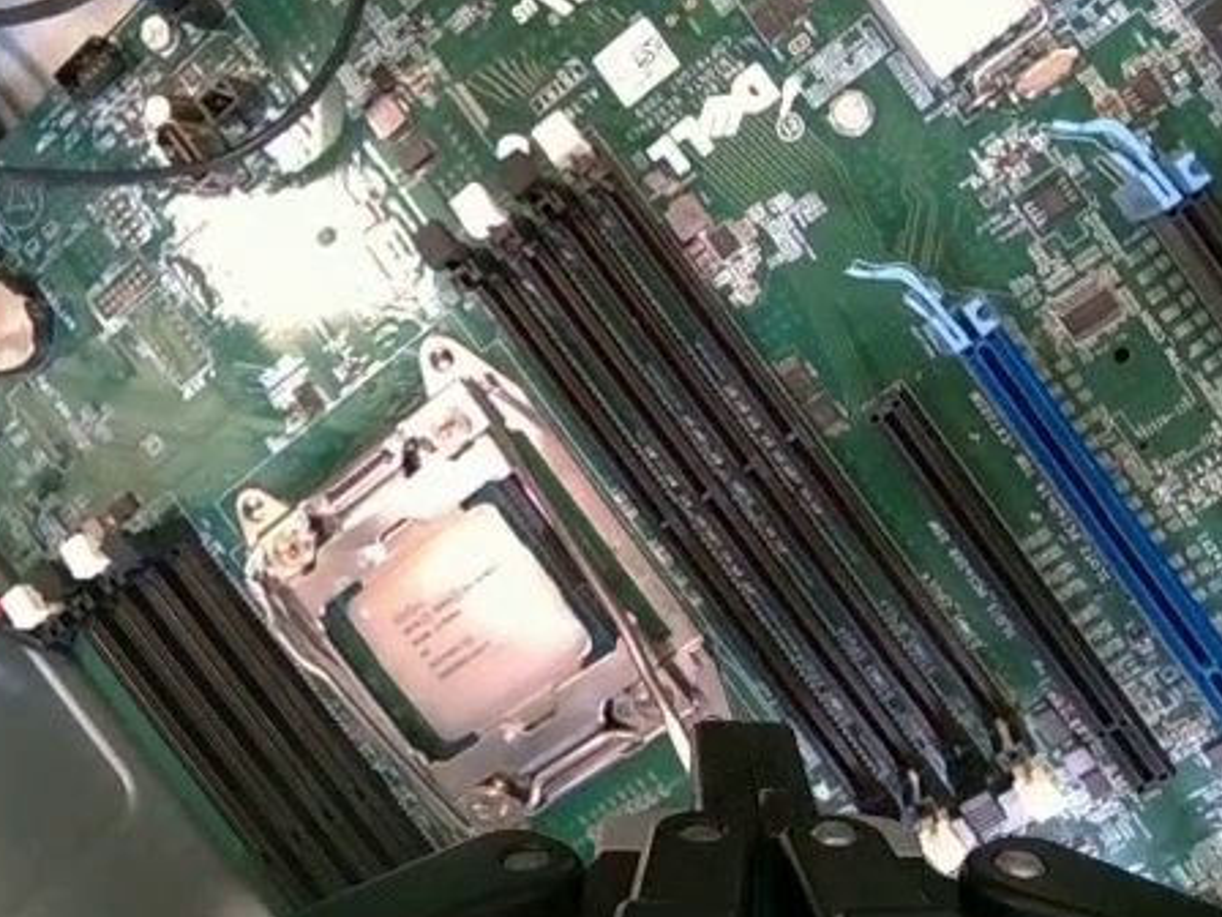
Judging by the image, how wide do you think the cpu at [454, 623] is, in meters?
0.045 m

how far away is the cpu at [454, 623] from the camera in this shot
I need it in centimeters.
22.2 cm

